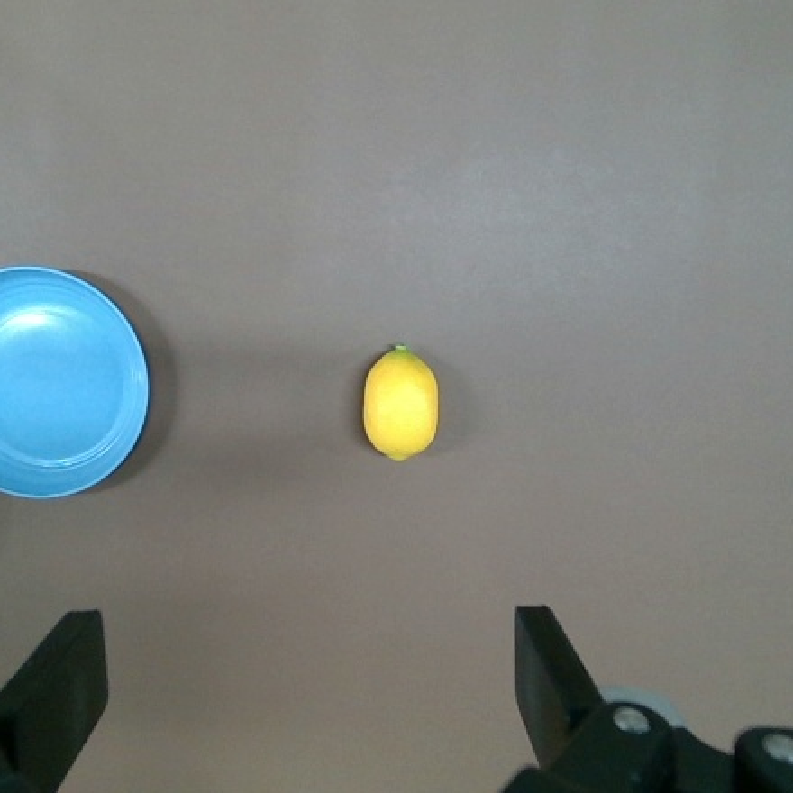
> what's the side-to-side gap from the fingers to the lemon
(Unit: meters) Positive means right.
0.049
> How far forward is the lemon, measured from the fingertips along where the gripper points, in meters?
0.374
